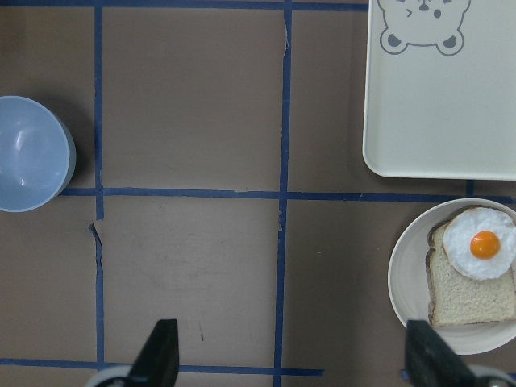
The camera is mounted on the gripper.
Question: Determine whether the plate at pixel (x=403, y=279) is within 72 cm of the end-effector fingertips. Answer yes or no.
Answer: Yes.

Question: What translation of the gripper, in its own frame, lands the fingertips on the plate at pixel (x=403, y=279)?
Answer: Right by 17.0 cm / down by 8.8 cm / forward by 31.6 cm.

